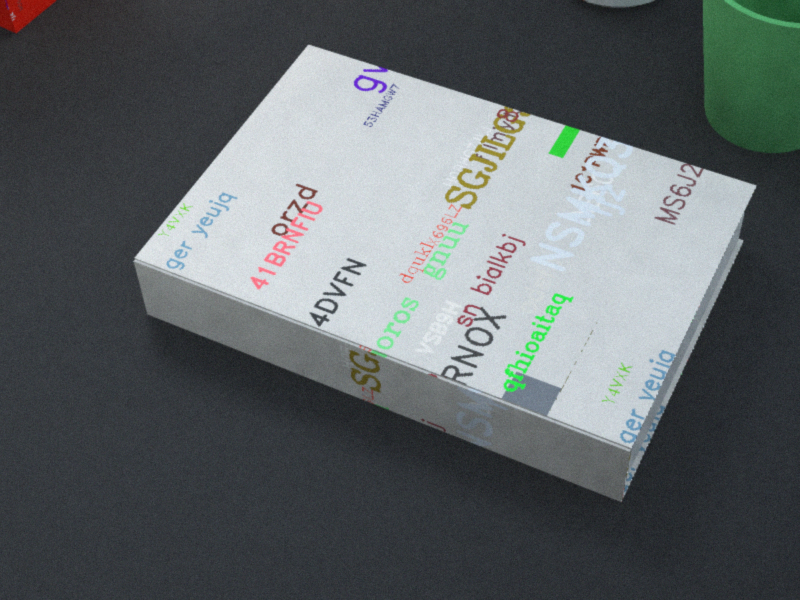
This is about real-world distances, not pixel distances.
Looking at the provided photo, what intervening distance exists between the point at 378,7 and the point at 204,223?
0.194 m

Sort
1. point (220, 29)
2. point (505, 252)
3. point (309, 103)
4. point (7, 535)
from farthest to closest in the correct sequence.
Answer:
point (220, 29) → point (309, 103) → point (505, 252) → point (7, 535)

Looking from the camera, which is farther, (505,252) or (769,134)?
(769,134)

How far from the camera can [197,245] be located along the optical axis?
1.892 ft

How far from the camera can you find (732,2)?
0.591 metres

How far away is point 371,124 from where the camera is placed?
24.36 inches

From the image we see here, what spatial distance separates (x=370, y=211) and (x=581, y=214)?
0.086 metres

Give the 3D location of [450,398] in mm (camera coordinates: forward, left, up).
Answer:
(538, -19, -37)

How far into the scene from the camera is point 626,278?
22.01 inches

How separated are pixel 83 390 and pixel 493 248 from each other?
0.570 ft

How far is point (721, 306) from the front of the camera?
59.3 centimetres

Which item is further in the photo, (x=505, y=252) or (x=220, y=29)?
(x=220, y=29)

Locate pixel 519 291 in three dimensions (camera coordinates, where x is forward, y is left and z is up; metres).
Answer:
(0.556, -0.046, 0.003)

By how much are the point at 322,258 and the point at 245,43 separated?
18.3 centimetres

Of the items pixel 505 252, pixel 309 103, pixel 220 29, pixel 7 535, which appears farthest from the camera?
pixel 220 29

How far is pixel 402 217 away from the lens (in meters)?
0.583

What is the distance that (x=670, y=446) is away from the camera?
1.804 feet

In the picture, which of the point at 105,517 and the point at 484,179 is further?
the point at 484,179

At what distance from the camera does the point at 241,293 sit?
56.0 centimetres

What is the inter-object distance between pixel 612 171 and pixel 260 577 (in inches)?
8.72

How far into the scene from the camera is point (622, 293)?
554 mm

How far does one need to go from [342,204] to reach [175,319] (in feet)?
0.275

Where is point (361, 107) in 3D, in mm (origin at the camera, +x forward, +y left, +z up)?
(626, 17, 84)
